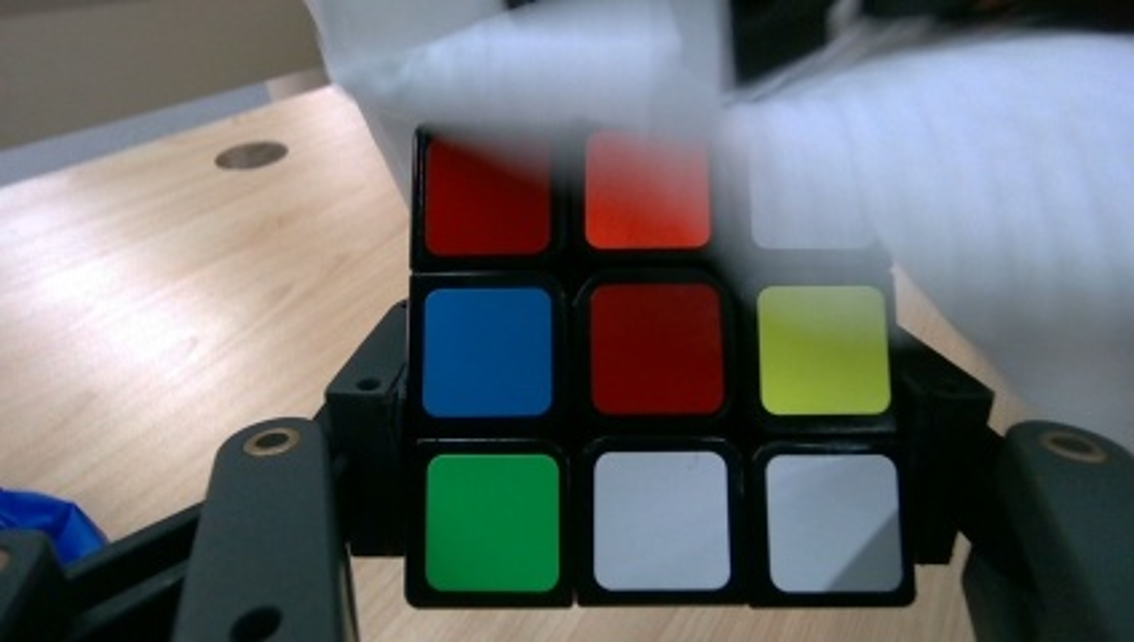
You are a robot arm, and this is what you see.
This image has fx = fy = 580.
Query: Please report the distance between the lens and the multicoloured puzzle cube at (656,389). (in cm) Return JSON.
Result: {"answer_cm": 7.1}
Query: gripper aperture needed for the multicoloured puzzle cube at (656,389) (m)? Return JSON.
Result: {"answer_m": 0.059}
